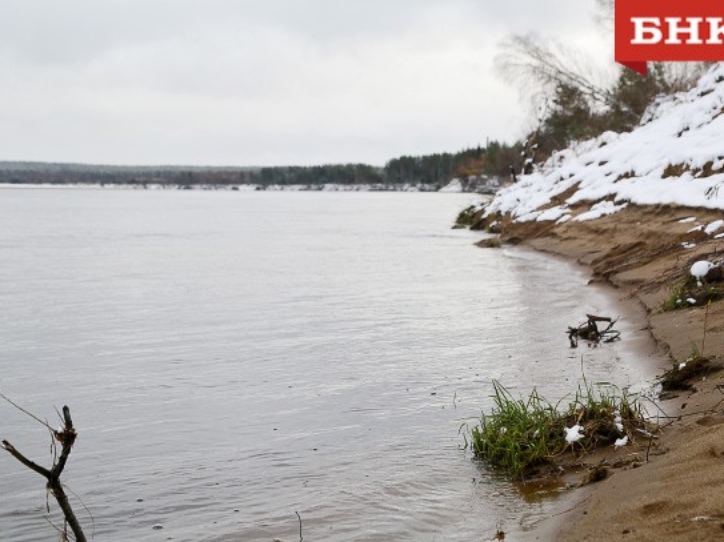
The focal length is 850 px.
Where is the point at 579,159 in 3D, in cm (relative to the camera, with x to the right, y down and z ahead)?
(826, -426, 3254)

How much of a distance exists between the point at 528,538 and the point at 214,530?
1999 millimetres

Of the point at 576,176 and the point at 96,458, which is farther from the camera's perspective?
the point at 576,176

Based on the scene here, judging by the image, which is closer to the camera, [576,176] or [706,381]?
[706,381]

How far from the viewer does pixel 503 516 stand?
5413mm

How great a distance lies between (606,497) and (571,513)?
0.75 feet

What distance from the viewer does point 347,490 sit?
6.15 metres

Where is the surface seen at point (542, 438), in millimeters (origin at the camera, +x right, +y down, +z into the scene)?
(1309, 1221, 6223)

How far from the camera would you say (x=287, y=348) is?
38.4 ft

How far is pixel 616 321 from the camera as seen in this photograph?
36.4ft

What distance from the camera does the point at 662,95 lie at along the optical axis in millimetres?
36088

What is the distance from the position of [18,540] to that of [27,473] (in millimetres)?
1397

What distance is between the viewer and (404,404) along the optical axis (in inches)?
336

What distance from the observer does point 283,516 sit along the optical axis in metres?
5.71

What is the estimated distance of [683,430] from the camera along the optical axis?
5.96 m

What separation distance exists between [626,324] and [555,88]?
32.4 m

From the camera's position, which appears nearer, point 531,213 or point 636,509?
point 636,509

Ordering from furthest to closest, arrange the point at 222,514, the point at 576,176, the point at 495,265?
1. the point at 576,176
2. the point at 495,265
3. the point at 222,514

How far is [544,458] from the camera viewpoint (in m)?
6.22

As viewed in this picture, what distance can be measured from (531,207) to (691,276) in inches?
805

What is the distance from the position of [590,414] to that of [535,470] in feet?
2.29

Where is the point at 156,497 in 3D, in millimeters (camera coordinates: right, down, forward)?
(-1477, 1630, 6124)

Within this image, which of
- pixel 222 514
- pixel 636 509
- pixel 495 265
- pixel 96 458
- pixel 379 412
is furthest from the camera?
pixel 495 265
